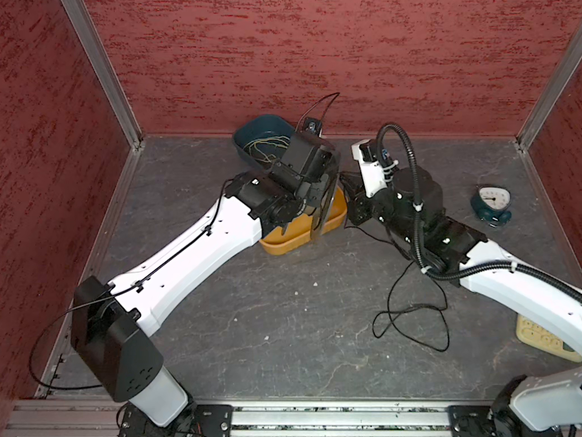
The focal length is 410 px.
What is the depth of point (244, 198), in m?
0.532
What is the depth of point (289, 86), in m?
1.127
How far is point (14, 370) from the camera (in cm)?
78.7
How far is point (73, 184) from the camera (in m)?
0.983
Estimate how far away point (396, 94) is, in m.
1.144
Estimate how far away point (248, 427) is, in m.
0.773
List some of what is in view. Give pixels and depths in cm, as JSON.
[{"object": "teal kitchen scale", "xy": [491, 203], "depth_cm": 103.8}]
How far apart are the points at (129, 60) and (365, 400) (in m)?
0.983
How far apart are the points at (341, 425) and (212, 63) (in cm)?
88.1
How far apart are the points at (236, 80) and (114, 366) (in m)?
0.828
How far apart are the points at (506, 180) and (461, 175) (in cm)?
12.3
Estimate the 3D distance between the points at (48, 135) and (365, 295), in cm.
77.6
